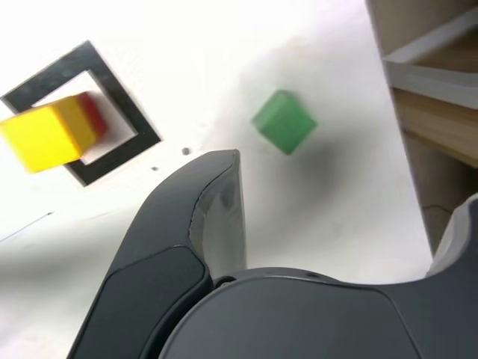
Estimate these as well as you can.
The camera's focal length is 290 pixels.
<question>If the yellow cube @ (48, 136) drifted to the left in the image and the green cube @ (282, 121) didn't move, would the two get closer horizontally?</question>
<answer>no</answer>
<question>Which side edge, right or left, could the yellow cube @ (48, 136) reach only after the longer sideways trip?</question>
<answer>right</answer>
